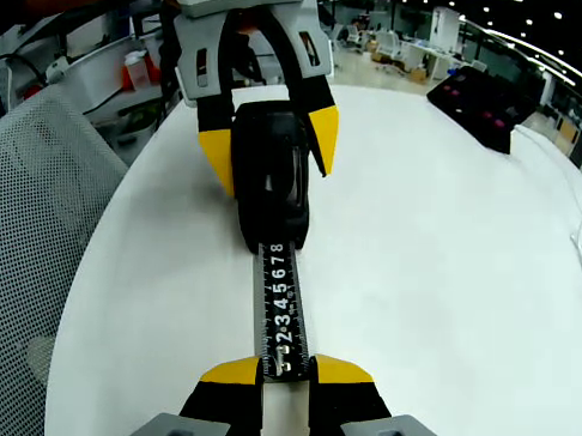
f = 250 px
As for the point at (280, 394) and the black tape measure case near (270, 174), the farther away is the black tape measure case near (270, 174).
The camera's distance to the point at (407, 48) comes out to 2972 millimetres.
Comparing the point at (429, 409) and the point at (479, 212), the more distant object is the point at (479, 212).
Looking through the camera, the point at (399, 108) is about 370 millimetres away.
